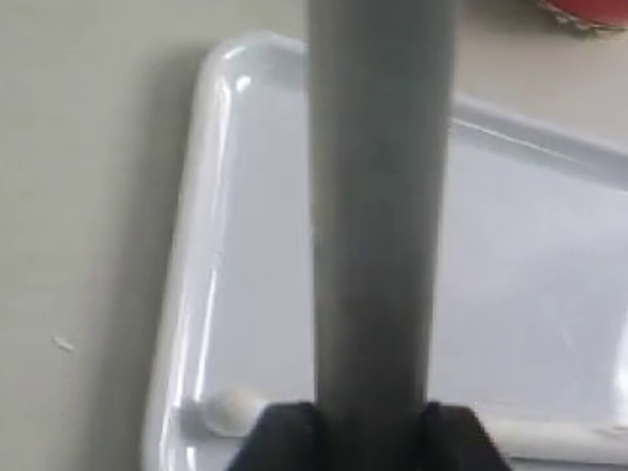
Input: How far away does the spot at 625,152 sit from the point where this was shot?
Output: ~16.5 inches
Input: Straight-line distance, the spot at 360,89 to the spot at 301,276?
Output: ~10.3 inches
Input: Along the viewing direction, how far away is the spot at 201,242?
Output: ~12.9 inches
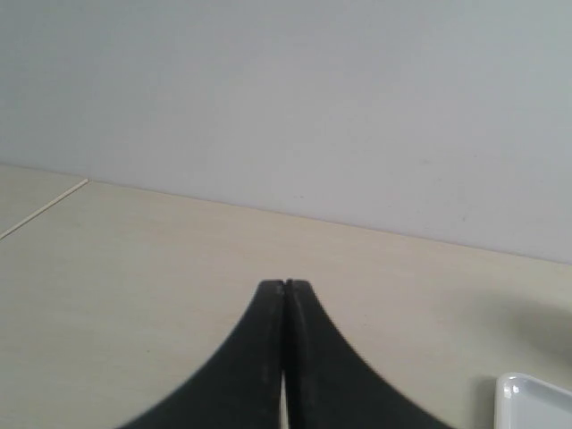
Input: How far away does the spot at 391,128 sit from the point where this was shot?
Output: ~25.5 inches
Input: Straight-line distance, the spot at 402,176 to the spot at 198,359?
Output: ~16.4 inches
Input: Along the viewing direction, how far away is the spot at 364,130?
Output: ~25.8 inches
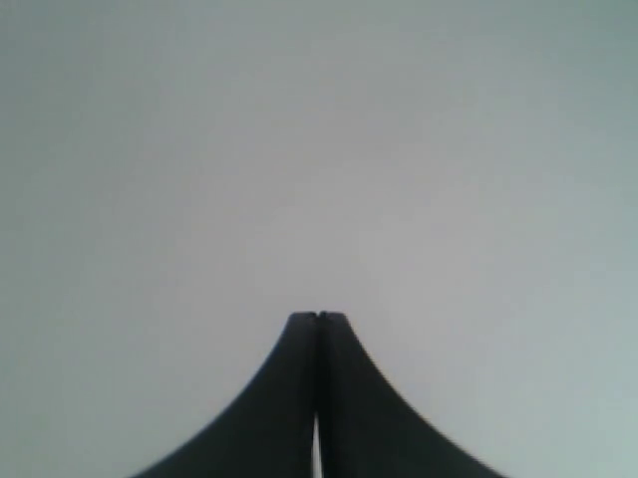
Input: How far away does the spot at 171,243 sit from the point where this was shot?
Output: ~20.9 inches
Input: Straight-line distance, the spot at 112,358 to the spot at 104,159?
Output: ~8.6 inches
Input: Along the viewing direction, how far away is the spot at 268,186?
Output: ~20.2 inches
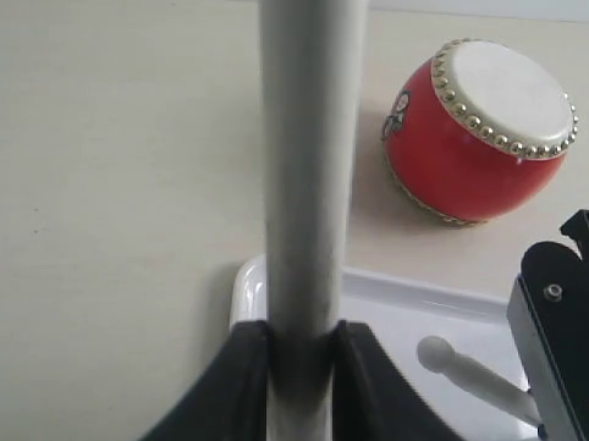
Input: How far away does the spot at 493,186 sit from the point where this was shot?
Output: ~18.0 inches
Input: Straight-line distance, the spot at 479,132 to the spot at 65,385?
Output: ~12.5 inches
Input: Along the viewing direction, how far away is the spot at 331,386?
Output: ~4.5 inches
